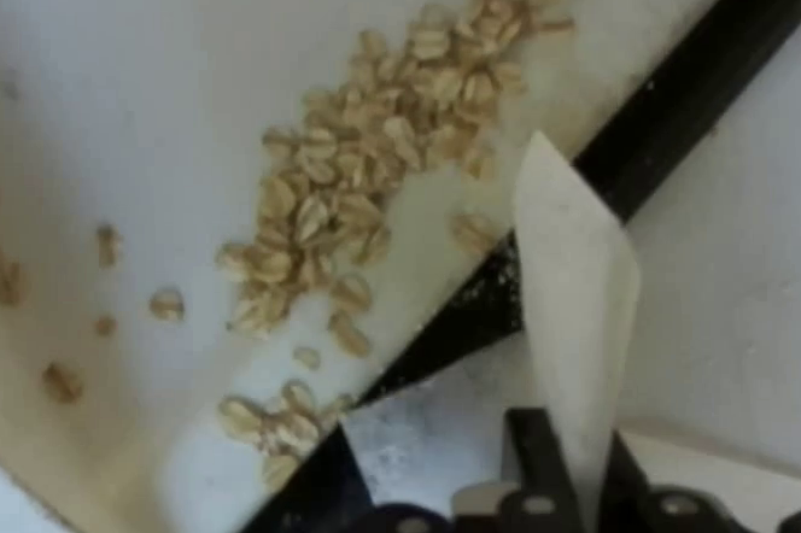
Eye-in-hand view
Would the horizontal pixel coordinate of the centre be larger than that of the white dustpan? Yes
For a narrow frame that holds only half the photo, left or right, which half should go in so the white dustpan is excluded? Right
